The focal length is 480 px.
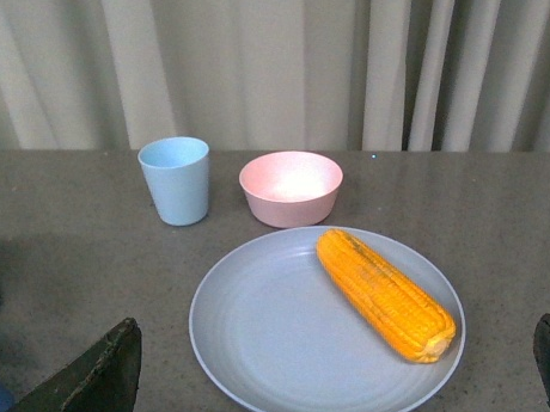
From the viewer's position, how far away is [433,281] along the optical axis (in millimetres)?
414

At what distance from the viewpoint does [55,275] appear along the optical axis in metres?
0.487

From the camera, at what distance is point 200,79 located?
69.5 cm

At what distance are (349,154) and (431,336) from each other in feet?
1.317

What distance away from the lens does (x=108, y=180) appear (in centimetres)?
65.6

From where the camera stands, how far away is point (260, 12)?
0.607m

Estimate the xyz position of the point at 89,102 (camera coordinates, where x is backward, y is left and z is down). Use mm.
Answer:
(-724, 276, -154)

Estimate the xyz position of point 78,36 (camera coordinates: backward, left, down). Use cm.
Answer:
(-67.6, 27.2, -23.5)

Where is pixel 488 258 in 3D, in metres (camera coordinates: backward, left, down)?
(-0.486, -0.224, 0.055)

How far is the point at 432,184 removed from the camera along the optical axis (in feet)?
2.043

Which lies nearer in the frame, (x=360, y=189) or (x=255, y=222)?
(x=255, y=222)

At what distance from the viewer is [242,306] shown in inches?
16.84

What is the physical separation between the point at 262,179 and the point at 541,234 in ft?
1.081

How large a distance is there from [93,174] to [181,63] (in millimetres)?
196

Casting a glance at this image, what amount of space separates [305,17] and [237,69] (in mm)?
127

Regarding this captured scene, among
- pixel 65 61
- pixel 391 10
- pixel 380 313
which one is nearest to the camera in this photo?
pixel 380 313

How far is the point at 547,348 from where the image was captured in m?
0.092

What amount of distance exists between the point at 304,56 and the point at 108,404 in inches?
23.30

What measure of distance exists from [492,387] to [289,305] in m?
0.178

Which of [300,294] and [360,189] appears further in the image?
[360,189]

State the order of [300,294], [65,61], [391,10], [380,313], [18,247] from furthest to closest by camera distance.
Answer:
[65,61] → [391,10] → [18,247] → [300,294] → [380,313]

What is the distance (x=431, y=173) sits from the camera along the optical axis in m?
0.650

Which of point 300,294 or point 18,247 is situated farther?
point 18,247
